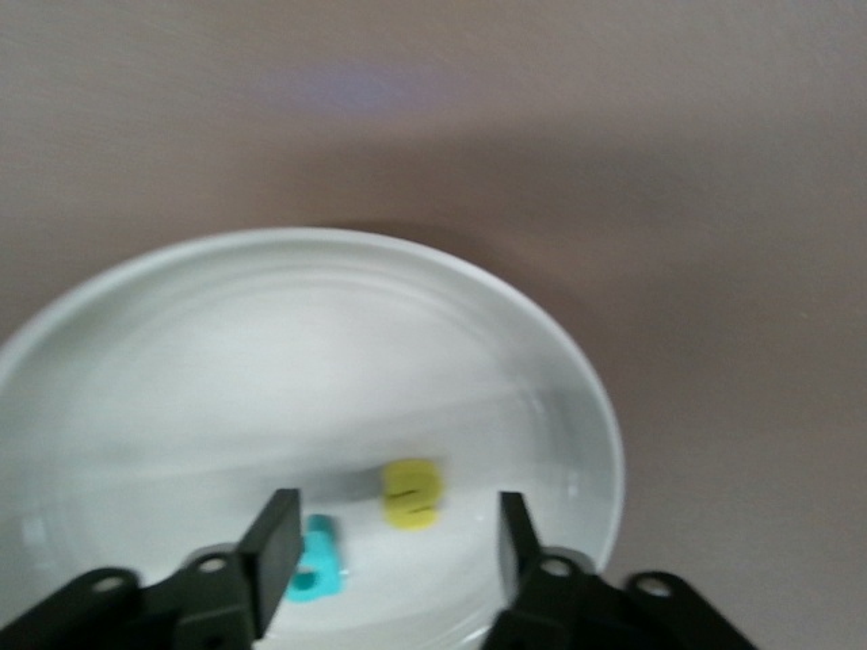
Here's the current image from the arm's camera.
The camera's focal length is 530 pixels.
**If I want the jaws centered on the beige plate near x=541, y=352 vertically in the wrist view, how far up or down do I go?**
0.052 m up.

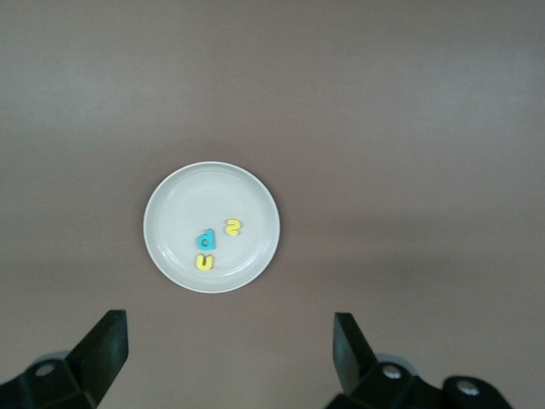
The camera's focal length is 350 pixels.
**If I want the jaws centered on the beige plate near x=254, y=192 vertically in the wrist view, how far up or down do I go?**
0.018 m up.

